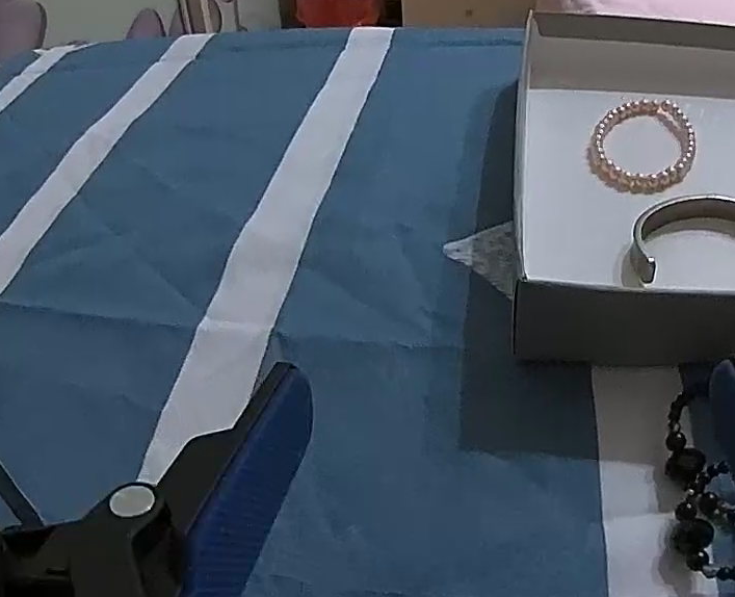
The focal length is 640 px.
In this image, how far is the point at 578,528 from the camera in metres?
0.150

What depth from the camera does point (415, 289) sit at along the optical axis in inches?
8.56

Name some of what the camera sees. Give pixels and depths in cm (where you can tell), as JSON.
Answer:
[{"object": "silver cuff", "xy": [720, 223], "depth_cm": 21.7}, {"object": "pink bead bracelet", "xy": [642, 147]}, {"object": "black bead bracelet", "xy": [705, 503]}, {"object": "cloth-covered table", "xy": [203, 254], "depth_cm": 24.4}]

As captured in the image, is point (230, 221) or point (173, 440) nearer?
point (173, 440)

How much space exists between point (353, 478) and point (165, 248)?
12.8 centimetres

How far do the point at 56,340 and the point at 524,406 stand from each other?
0.541 ft

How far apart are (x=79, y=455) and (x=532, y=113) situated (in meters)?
0.242

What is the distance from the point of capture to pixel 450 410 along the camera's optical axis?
7.17 inches

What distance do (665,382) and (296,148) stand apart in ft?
0.629

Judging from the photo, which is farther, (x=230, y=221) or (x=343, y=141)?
(x=343, y=141)

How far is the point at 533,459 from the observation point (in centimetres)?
16.6

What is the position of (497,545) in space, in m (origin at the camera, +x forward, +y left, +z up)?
(0.151, -0.029, -0.063)

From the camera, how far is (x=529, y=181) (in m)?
0.251

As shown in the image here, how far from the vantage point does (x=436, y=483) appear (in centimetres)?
16.6

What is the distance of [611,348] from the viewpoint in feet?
0.577

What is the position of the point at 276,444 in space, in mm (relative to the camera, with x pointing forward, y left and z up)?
(106, 16, -25)

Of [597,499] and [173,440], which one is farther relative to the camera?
[173,440]

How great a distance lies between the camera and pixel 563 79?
0.305m
